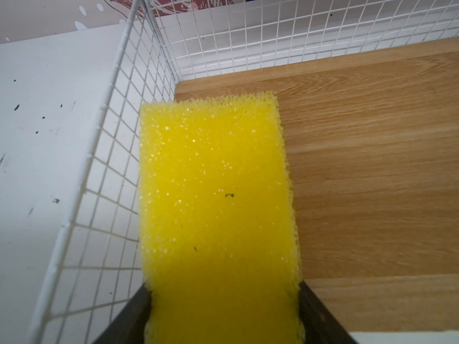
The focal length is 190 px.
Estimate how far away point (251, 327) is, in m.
0.073
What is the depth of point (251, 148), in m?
0.089
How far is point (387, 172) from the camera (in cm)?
12.6
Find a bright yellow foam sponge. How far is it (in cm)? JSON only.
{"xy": [219, 240], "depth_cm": 8.0}
